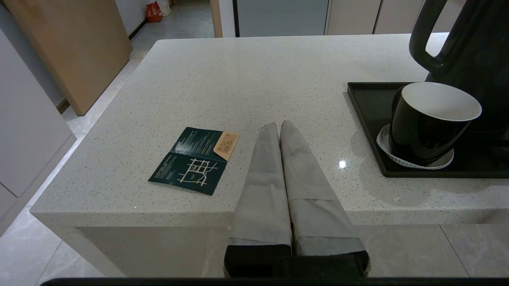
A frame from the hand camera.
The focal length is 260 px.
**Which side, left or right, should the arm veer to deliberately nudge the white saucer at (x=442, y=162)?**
Right.

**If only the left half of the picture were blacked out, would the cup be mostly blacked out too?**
No.

